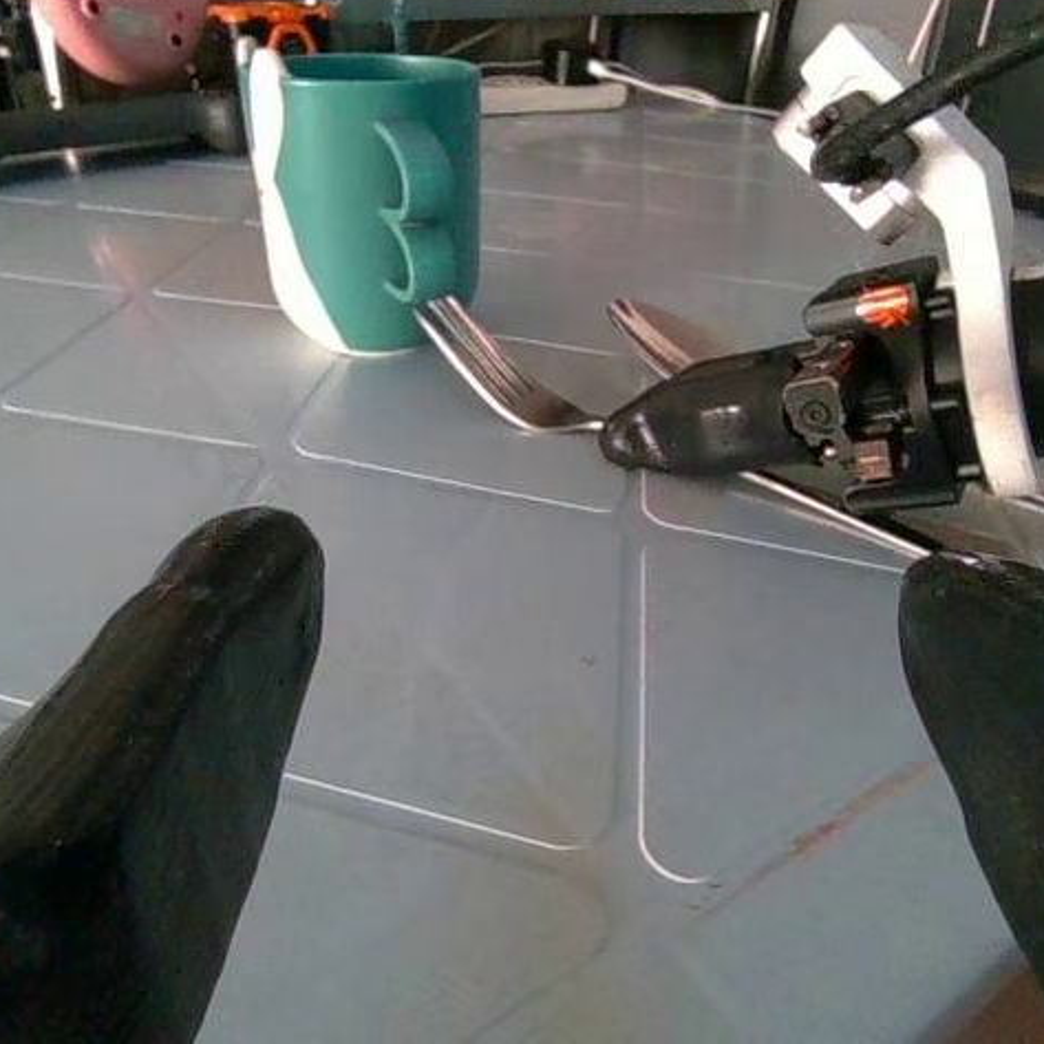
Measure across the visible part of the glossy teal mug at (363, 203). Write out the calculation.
Physical size ≈ 7.7 cm
Opposite edges: (259, 203), (480, 203)
Size in the image = 480 - 259 = 221 px
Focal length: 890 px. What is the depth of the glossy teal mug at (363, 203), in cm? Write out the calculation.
Distance = focal length × physical size / size in the image = 890 × 7.7 / 221 = 31.0 cm
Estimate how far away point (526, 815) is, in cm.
16.1
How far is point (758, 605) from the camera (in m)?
0.215
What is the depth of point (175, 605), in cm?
7.4
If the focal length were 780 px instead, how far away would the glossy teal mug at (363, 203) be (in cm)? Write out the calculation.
Distance = focal length × physical size / size in the image = 780 × 7.7 / 221 = 27.2 cm
